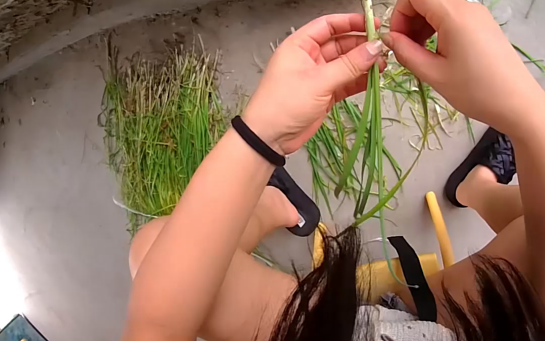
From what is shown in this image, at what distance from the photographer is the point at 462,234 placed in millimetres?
701

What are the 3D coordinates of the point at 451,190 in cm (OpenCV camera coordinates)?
(39.7, 3.9, 60.8)

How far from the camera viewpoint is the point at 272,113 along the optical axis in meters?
0.215

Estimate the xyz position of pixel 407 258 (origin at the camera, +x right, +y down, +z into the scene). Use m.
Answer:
(0.216, 0.140, 0.448)

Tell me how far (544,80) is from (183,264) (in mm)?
784

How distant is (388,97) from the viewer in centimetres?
63.3

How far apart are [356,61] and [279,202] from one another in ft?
1.542

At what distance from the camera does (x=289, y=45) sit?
0.732 ft

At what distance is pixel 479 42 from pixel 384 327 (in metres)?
0.263

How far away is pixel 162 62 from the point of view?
783 mm

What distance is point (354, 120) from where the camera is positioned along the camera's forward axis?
0.671 metres

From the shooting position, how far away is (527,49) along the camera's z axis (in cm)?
47.5

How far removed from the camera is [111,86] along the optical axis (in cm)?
88.8

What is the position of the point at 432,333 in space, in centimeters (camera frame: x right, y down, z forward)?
(17.2, 17.8, 27.0)

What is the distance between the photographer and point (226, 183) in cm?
22.8
